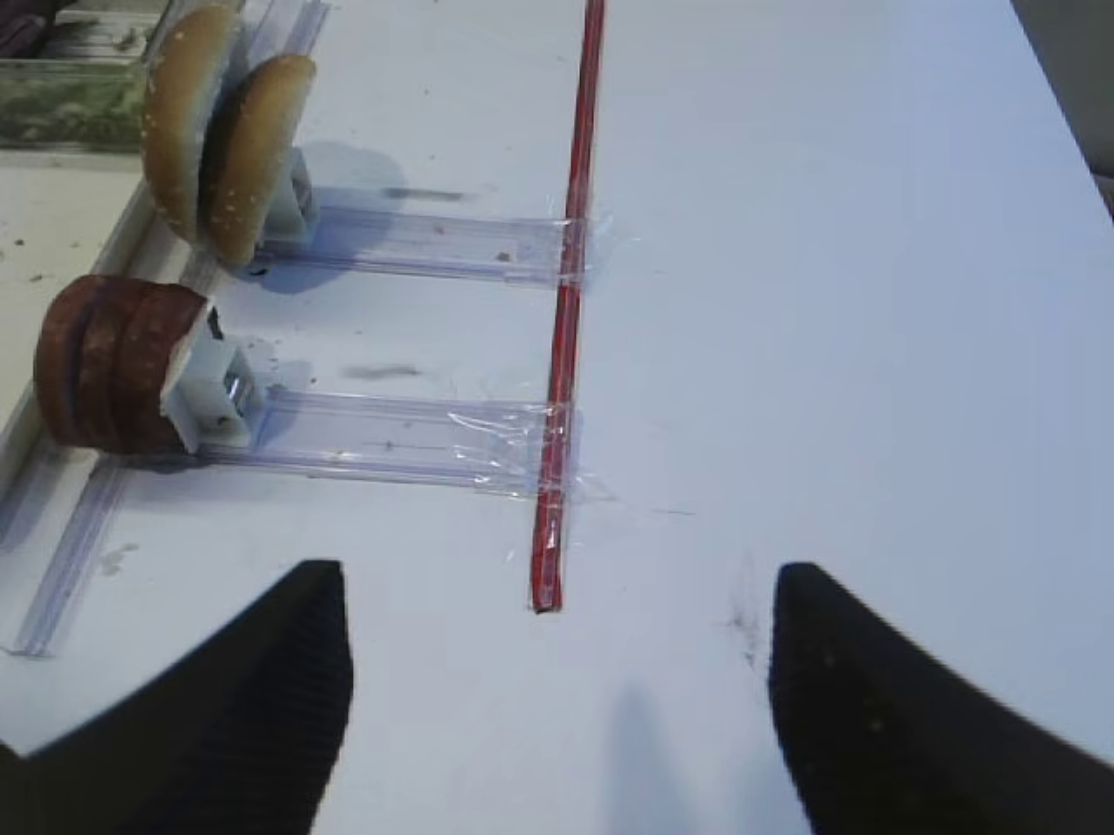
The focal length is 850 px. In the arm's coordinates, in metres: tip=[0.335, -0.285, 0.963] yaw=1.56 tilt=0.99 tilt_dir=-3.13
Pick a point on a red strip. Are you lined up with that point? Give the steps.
Red strip: pixel (573, 296)
Going straight down, the gripper lands at: (578, 824)
Error right in the image ~ 0.001 m
Error up in the image ~ 0.215 m
Image right, in the arm's axes = (cos(yaw), sin(yaw)) = (cos(1.56), sin(1.56)) = (0.011, 1.000)
Image up, in the arm's axes = (-sin(yaw), cos(yaw)) = (-1.000, 0.011)
Move = error right * image right + error up * image up = 0.001 * (0.011, 1.000) + 0.215 * (-1.000, 0.011) = (-0.215, 0.003) m
New position = tip + move = (0.335, -0.285) + (-0.215, 0.003) = (0.120, -0.282) m
Length of the move = sqrt((-0.215)**2 + 0.003**2) = 0.215 m
Lined up (within 0.02 m)? 0.215 >= 0.02, so no
